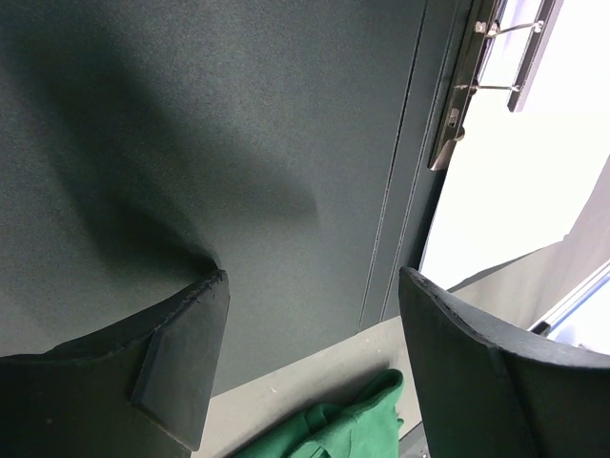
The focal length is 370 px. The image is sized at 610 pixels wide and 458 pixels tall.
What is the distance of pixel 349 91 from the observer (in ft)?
0.466

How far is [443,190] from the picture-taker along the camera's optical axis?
0.203m

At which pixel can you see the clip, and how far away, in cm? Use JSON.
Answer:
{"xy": [485, 87], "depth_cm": 17.7}

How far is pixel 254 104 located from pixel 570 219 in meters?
0.345

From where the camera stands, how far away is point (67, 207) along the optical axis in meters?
0.108

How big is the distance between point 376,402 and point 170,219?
202 millimetres

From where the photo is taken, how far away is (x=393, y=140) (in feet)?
0.552

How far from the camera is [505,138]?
0.215 meters

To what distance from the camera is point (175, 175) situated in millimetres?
121

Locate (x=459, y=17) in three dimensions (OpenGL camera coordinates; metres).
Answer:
(0.063, 0.089, -0.154)

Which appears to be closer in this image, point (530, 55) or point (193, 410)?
point (193, 410)

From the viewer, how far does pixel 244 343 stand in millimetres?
180

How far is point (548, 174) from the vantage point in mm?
269

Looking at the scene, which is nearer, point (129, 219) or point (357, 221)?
point (129, 219)

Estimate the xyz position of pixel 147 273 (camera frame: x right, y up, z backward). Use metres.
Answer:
(-0.058, -0.016, -0.132)

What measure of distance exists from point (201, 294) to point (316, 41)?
91 mm

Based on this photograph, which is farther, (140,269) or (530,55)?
(530,55)

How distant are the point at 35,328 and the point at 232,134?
3.55 inches

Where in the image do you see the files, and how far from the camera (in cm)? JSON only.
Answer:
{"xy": [516, 180], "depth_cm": 24.7}
